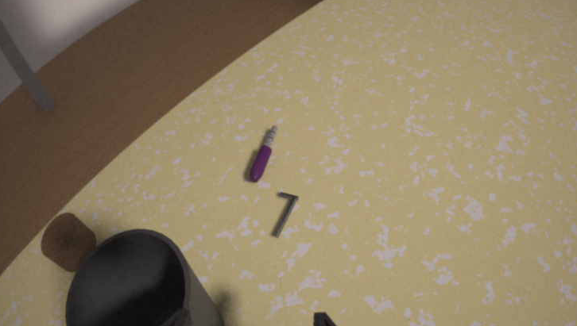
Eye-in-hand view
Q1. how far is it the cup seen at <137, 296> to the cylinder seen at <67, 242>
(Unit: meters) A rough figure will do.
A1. 0.10 meters

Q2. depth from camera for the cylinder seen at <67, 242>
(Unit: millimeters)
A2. 230 millimeters

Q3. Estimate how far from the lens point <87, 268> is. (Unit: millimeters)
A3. 158 millimeters

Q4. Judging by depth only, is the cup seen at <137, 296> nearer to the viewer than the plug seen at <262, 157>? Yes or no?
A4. yes

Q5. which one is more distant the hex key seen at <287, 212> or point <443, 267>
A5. the hex key seen at <287, 212>

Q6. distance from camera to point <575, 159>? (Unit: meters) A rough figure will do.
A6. 0.22 meters

